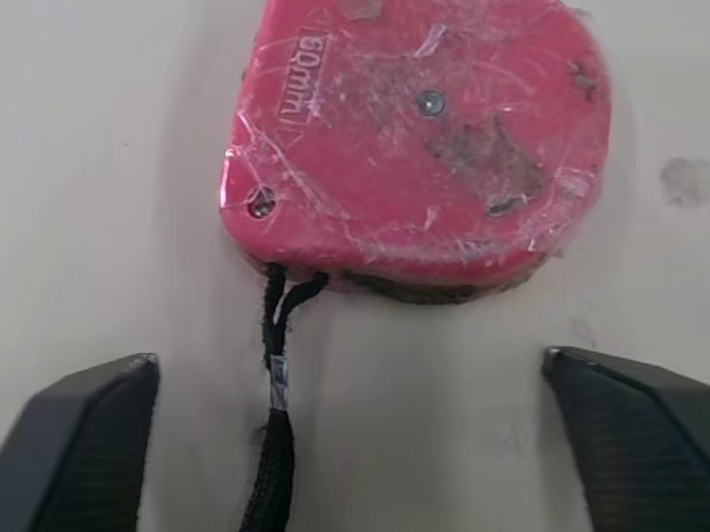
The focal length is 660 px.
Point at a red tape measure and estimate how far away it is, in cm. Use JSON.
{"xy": [420, 128], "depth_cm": 10.3}
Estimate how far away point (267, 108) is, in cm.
10.5
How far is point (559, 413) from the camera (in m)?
0.10
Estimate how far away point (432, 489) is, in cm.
10.2
